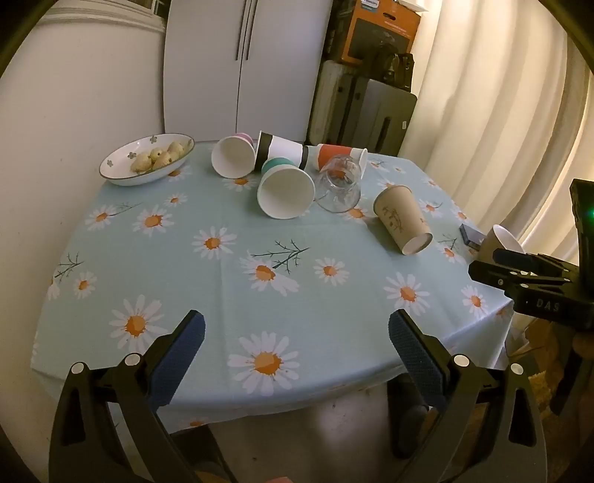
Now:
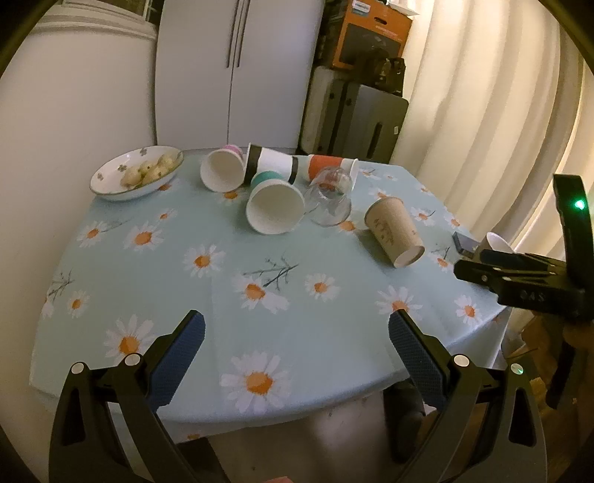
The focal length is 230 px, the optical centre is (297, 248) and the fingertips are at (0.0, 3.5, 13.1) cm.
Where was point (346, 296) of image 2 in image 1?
[355, 280]
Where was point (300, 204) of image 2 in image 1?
[310, 190]
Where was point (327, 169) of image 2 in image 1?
[337, 157]
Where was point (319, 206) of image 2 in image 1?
[328, 194]
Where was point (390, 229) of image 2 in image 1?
[399, 216]
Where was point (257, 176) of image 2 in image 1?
[268, 162]
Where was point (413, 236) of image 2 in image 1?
[421, 224]
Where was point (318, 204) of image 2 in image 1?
[328, 191]
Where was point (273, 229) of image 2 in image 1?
[284, 213]
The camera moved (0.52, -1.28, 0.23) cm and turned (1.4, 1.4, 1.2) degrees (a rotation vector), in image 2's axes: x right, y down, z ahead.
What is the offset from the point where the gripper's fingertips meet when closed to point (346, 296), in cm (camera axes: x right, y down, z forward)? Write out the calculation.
Match in image 1: (355, 280)
Lens distortion: small
Without the rotation = (355, 280) rotated by (-1.4, -1.4, -1.2) degrees = (350, 284)
Disparity in y = 284 - 296 = -12 px
Pixels from centre = 284 - 248 = 36 px
Depth = (focal length × move down - pixels from centre × move ahead) / disparity = (230 × (-1.28) - 36 × 0.23) / (-12) = (-294.4 - 8.28) / (-12) = -302.68 / (-12) = 25.2 cm
Right of the camera ≈ 5.5 cm
Down from the camera ≈ 5.4 cm
From the fingertips = (right, down, depth) - fingertips = (5.5, 5.4, 25.2) - (0.0, 3.5, 13.1) = (5.5, 1.9, 12.1) cm
Between the fingers? no
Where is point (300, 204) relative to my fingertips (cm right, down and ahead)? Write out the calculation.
Match in image 1: (310, 190)
Lens distortion: small
Without the rotation = (310, 190) rotated by (-1.4, -1.4, -1.2) degrees = (303, 196)
Disparity in y = 196 - 204 = -8 px, too small to triangulate
Depth by eye ≈ 29.3 cm
Right of the camera = (x - centre x) × depth / focal length = (300 - 297) × 29.3 / 230 = 0.4 cm
Down from the camera = (y - centre y) × depth / focal length = (204 - 248) × 29.3 / 230 = -5.6 cm
From the fingertips = (right, down, depth) - fingertips = (0.4, -5.6, 29.3) - (0.0, 3.5, 13.1) = (0.4, -9.1, 16.2) cm
Between the fingers? no
